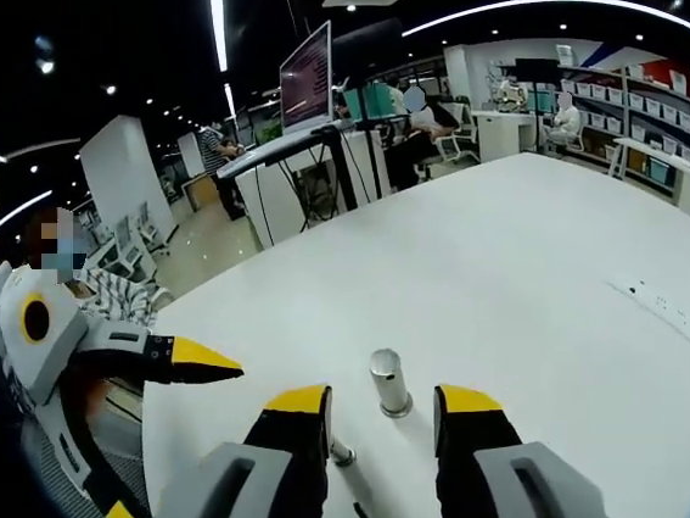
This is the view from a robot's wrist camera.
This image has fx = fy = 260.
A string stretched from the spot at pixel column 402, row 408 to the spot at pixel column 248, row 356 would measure 0.173 meters.
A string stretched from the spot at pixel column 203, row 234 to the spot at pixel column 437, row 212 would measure 3.584 meters.
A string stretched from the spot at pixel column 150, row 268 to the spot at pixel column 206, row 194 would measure 2.224 meters.
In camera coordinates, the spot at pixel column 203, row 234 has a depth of 3.264 meters.
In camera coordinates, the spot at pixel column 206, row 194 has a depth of 4.242 meters.
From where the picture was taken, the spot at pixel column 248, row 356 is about 0.255 meters away.
